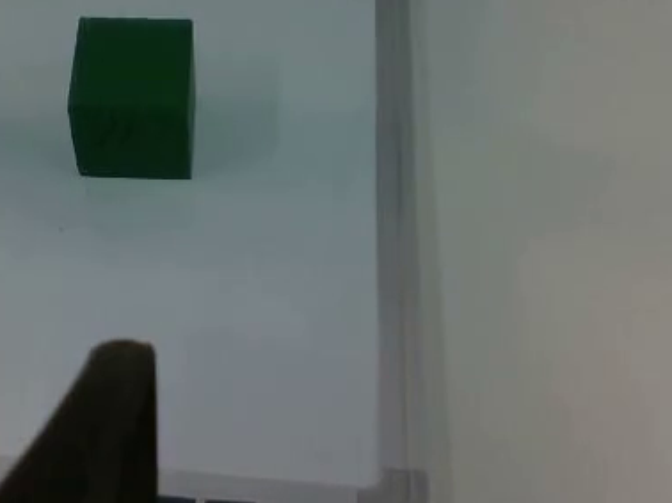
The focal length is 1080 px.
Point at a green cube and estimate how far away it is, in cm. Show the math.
Pixel: (130, 103)
Opposite edges: (129, 176), (134, 18)
Size in pixels = sqrt((134 - 129)^2 + (176 - 18)^2) = 158 px
Real size ≈ 6.8 cm
Distance = focal length * real size / size in pixels = 1080 * 6.8 / 158 = 46.5 cm
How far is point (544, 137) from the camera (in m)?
0.480
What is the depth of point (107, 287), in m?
0.435
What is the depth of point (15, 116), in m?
0.494
